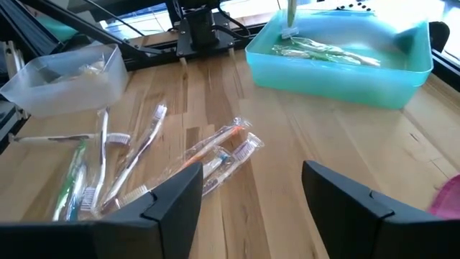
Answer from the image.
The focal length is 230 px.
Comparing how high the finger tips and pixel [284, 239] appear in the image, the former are higher.
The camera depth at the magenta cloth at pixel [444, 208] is 231 millimetres.
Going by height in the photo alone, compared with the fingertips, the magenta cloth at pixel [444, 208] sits lower.
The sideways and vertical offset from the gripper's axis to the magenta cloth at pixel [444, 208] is 199 millimetres to the right and 100 millimetres down.
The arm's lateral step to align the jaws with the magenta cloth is 199 millimetres to the right.
